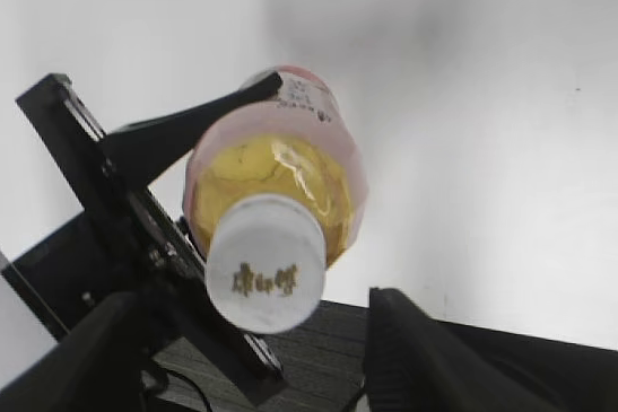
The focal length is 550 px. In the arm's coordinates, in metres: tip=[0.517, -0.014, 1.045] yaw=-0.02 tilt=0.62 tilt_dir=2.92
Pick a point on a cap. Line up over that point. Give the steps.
Cap: pixel (267, 264)
Where the gripper would land: (278, 312)
Offset right in the picture ≈ -0.003 m
Offset up in the picture ≈ 0.011 m
Picture right, in the arm's axes = (cos(yaw), sin(yaw)) = (cos(-0.02), sin(-0.02)) = (1.000, -0.020)
Picture up, in the arm's axes = (-sin(yaw), cos(yaw)) = (0.020, 1.000)
Move = offset right × picture right + offset up × picture up = -0.003 × (1.000, -0.020) + 0.011 × (0.020, 1.000) = (-0.003, 0.011) m
New position = tip + move = (0.517, -0.014) + (-0.003, 0.011) = (0.514, -0.003) m
Length of the move = √((-0.003)² + 0.011²) = 0.011 m
Lined up before moving (within 0.02 m)? 0.011 < 0.02, so yes
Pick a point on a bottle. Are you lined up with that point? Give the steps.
Bottle: pixel (280, 184)
Where the gripper would land: (278, 312)
Offset right in the picture ≈ -0.014 m
Offset up in the picture ≈ 0.023 m
Picture right, in the arm's axes = (cos(yaw), sin(yaw)) = (cos(-0.02), sin(-0.02)) = (1.000, -0.020)
Picture up, in the arm's axes = (-sin(yaw), cos(yaw)) = (0.020, 1.000)
Move = offset right × picture right + offset up × picture up = -0.014 × (1.000, -0.020) + 0.023 × (0.020, 1.000) = (-0.014, 0.023) m
New position = tip + move = (0.517, -0.014) + (-0.014, 0.023) = (0.503, 0.009) m
Length of the move = √((-0.014)² + 0.023²) = 0.027 m
Lined up (within 0.02 m)? 0.027 ≥ 0.02, so no
